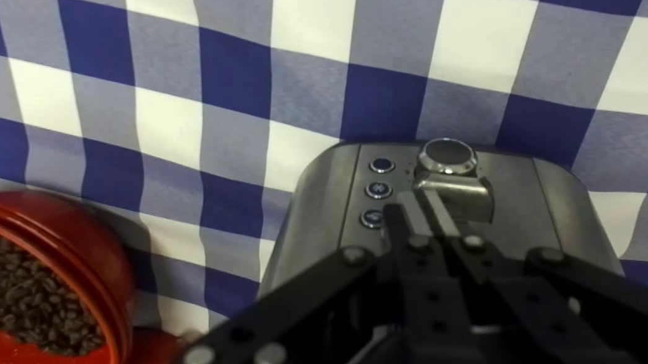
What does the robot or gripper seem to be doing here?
Reaching for the appliance's controls
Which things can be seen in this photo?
Silver appliance, container of dark beans, checked cloth, black gripper
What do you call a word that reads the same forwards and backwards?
A palindrome
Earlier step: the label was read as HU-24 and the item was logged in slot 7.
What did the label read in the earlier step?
HU-24
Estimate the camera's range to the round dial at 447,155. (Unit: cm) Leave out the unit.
18.3
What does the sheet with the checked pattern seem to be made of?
Fabric
